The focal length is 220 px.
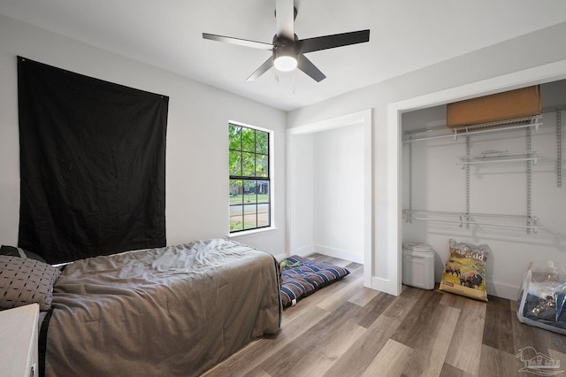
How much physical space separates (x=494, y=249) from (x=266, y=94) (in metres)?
3.45

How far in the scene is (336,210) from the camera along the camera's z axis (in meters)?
4.27

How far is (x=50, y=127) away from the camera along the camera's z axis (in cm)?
189

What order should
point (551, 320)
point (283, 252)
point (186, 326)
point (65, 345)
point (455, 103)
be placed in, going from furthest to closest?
point (283, 252), point (455, 103), point (551, 320), point (186, 326), point (65, 345)

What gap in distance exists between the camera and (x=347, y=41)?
152 cm

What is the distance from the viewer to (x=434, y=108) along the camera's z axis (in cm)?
300

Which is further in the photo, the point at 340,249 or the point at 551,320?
the point at 340,249

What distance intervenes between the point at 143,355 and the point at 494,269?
3.56 m

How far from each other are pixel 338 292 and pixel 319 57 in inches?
106

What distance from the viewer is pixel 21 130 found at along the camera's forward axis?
1.78 meters

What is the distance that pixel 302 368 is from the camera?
5.32 ft

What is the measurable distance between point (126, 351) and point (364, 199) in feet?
8.84

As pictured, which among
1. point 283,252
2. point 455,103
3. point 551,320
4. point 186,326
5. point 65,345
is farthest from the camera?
point 283,252

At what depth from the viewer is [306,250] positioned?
4344 millimetres

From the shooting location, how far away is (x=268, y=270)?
81.4 inches

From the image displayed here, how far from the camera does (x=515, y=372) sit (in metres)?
1.56

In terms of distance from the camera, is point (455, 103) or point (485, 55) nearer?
point (485, 55)

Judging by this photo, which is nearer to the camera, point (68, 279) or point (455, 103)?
point (68, 279)

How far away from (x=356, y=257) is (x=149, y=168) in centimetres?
343

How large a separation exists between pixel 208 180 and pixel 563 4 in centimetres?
350

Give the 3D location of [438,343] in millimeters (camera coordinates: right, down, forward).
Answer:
(1284, 1284, 1858)

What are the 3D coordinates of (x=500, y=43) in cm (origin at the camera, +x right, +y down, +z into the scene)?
(199, -132, 205)

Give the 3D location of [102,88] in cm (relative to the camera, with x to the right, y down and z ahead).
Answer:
(-172, -96, 214)
